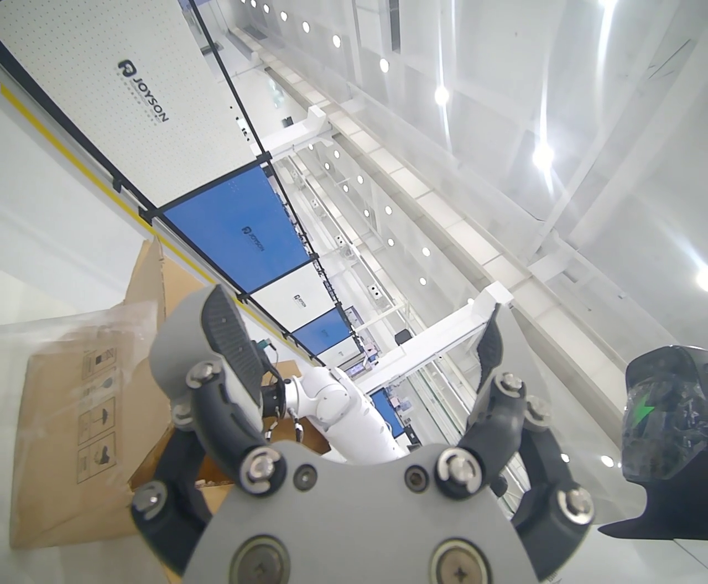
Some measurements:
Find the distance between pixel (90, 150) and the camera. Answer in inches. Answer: About 65.6 inches
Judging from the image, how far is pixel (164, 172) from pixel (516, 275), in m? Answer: About 5.773 meters
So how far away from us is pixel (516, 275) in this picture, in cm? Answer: About 529.1 centimeters
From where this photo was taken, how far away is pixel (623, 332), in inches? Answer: About 169.1 inches
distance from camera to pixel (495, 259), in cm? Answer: About 548.5 centimeters
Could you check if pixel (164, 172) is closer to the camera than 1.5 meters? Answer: No
